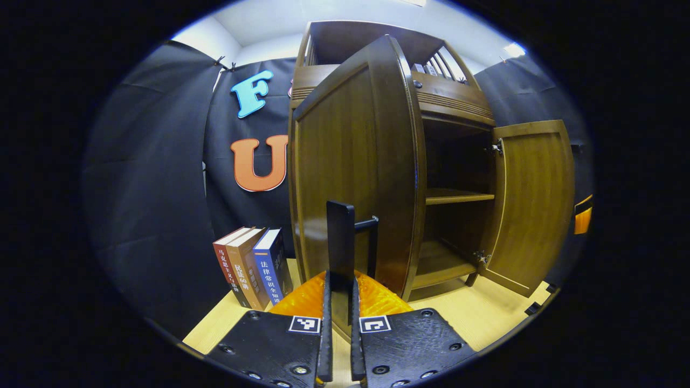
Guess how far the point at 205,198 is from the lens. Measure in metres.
Approximately 0.641 m.

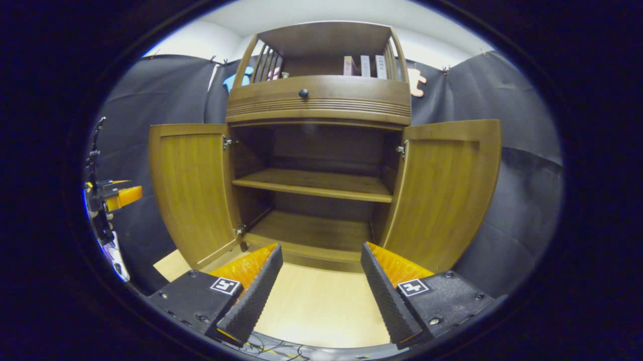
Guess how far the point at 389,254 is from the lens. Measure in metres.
Approximately 0.116 m.

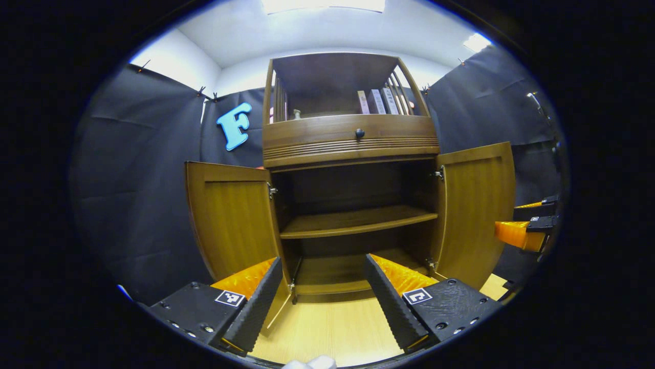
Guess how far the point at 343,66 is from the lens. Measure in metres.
Approximately 0.534 m.

